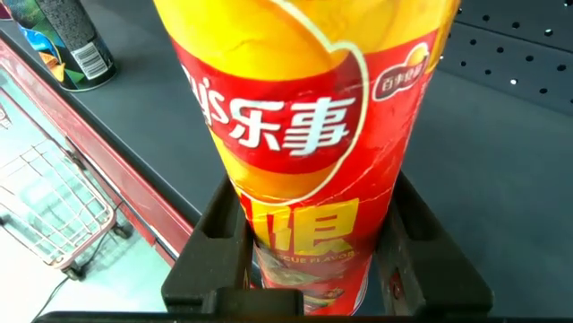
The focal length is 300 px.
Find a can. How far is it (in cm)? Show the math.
Location: (56, 27)
Edge pixels: (38, 51), (90, 20)
Apparent span = sqrt((90 - 38)^2 + (51 - 20)^2) = 61 px
True span: about 5.9 cm
Distance = focal length * true span / apparent span = 300 * 5.9 / 61 = 29.0 cm
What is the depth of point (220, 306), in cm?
6.5
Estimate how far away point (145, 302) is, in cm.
109.3
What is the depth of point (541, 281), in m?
0.187
